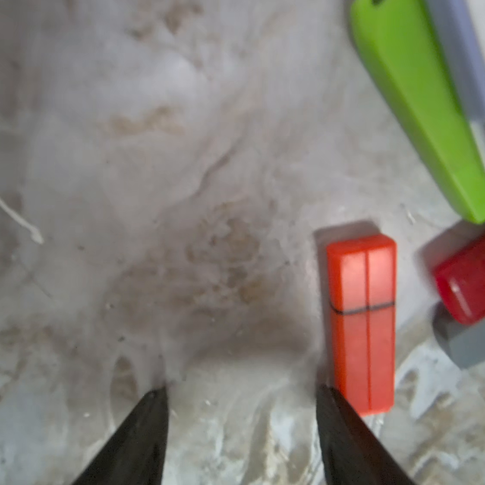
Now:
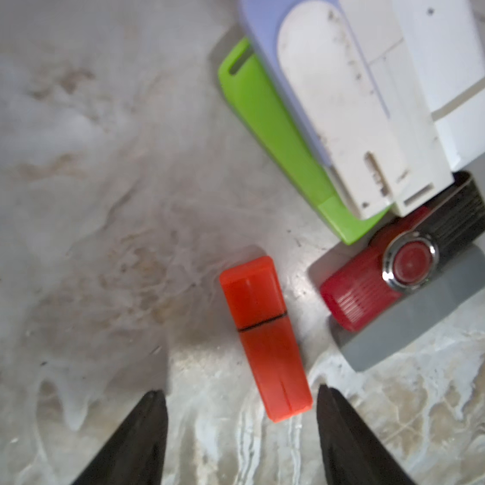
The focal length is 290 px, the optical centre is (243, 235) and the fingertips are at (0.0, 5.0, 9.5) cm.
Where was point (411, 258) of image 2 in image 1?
out of view
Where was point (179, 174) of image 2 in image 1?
[286, 134]
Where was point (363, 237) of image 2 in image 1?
out of view
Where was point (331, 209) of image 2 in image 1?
[467, 179]
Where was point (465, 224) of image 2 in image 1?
out of view
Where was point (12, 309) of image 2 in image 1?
[93, 279]
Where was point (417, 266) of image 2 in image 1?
out of view
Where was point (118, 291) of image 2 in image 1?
[205, 265]
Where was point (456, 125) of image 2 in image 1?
out of view
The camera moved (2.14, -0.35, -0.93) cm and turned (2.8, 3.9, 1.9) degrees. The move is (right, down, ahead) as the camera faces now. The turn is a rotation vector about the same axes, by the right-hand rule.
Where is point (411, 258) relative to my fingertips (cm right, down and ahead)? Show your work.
Same point in image 1: out of view, so can't triangulate
Depth ≈ 8.2 cm
Right of the camera = (x − centre x) × depth ÷ focal length = (411 − 243) × 8.2 ÷ 290 = 4.8 cm
Down from the camera = (y − centre y) × depth ÷ focal length = (258 − 235) × 8.2 ÷ 290 = 0.7 cm
Offset = (right, down, depth) − fingertips = (4.8, 0.7, 8.2) − (0.0, 5.0, 9.5) = (4.8, -4.3, -1.3) cm
Between the fingers? no
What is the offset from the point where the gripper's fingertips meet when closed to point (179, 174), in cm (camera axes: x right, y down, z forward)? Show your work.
Same point in image 1: (286, 134)
Lens distortion: small
Corrected for the turn = (286, 134) rotated by (-2.8, -3.9, -1.9) degrees = (262, 149)
Disparity in x = 262 − 179 = 83 px
Pixels from centre = 262 − 243 = 19 px
Depth = (focal length × move right − pixels from centre × move ahead) ÷ disparity = (290 × 2.14 − 19 × (-0.93)) ÷ 83 = (620.6 − (-17.67)) ÷ 83 = 638.27 ÷ 83 = 7.7 cm
Right of the camera = (x − centre x) × depth ÷ focal length = (179 − 243) × 7.7 ÷ 290 = -1.7 cm
Down from the camera = (y − centre y) × depth ÷ focal length = (174 − 235) × 7.7 ÷ 290 = -1.6 cm
Offset = (right, down, depth) − fingertips = (-1.7, -1.6, 7.7) − (0.0, 5.0, 9.5) = (-1.7, -6.6, -1.8) cm
Between the fingers? no
